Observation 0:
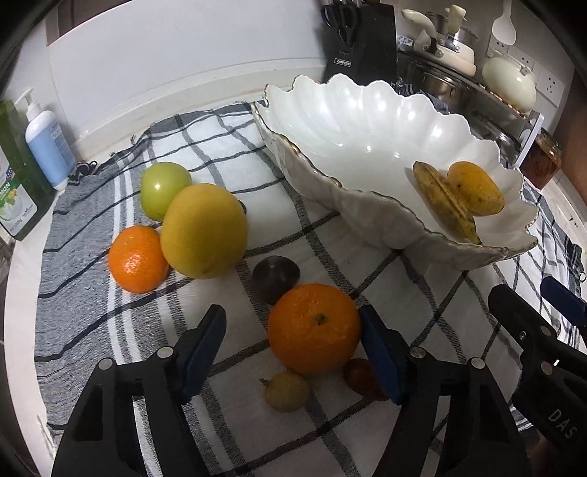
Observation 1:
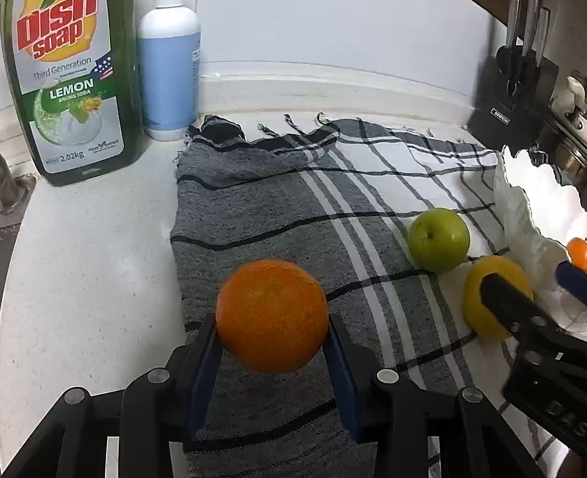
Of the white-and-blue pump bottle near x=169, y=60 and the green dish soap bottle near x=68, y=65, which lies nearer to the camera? green dish soap bottle
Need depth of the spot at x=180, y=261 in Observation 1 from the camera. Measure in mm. 170
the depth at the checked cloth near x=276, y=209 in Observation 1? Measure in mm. 224
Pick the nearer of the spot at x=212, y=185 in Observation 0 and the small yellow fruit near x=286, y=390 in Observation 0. small yellow fruit near x=286, y=390 in Observation 0
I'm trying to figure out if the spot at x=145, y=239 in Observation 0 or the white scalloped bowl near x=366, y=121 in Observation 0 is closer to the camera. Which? spot at x=145, y=239 in Observation 0
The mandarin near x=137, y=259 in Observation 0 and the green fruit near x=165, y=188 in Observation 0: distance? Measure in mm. 56
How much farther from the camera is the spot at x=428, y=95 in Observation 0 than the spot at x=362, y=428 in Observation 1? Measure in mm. 299
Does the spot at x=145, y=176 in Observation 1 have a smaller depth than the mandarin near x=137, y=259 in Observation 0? nope
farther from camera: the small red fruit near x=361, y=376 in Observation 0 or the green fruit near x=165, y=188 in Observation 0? green fruit
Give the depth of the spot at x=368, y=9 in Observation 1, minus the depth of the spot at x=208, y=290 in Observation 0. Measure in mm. 148
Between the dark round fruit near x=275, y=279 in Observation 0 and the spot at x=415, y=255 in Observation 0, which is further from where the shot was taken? spot at x=415, y=255 in Observation 0
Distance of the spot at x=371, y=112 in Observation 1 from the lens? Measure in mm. 400
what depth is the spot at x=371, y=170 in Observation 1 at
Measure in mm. 290
